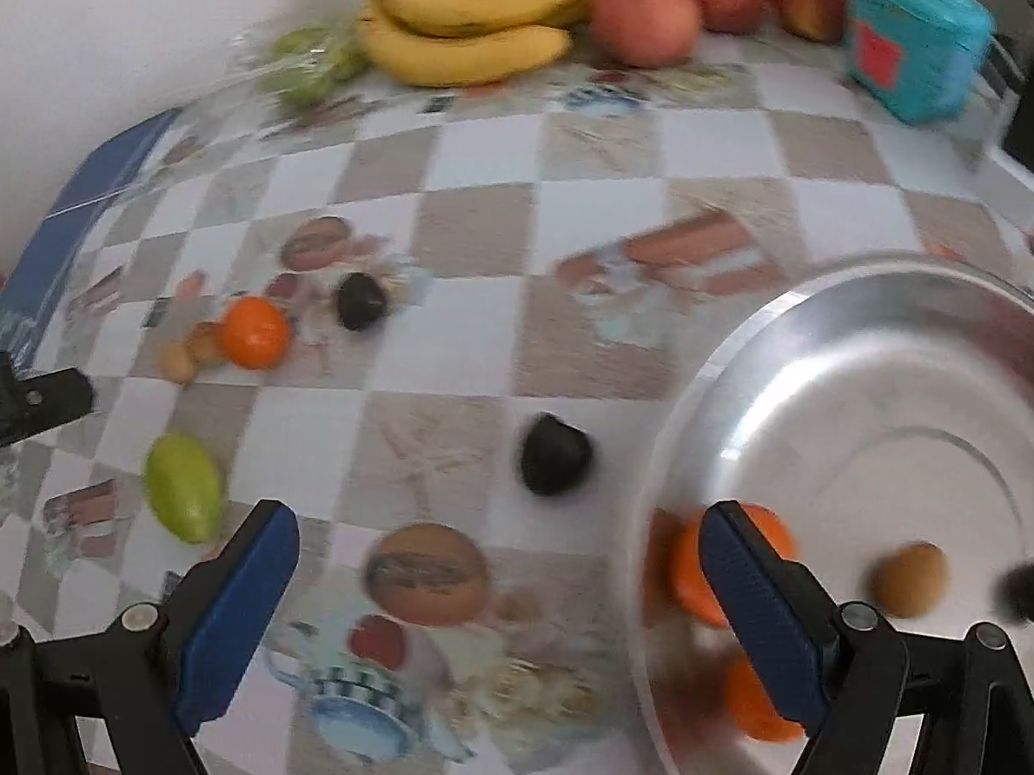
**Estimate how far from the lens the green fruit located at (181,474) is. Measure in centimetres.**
It's 20.6 cm away.

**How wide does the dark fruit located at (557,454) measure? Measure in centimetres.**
My estimate is 2.6 cm.

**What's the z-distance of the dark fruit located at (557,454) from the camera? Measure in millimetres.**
181 mm from the camera.

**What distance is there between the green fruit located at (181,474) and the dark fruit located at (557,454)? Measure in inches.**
About 6.5 in apart.

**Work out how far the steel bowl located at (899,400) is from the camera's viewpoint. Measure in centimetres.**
Looks like 16.9 cm.

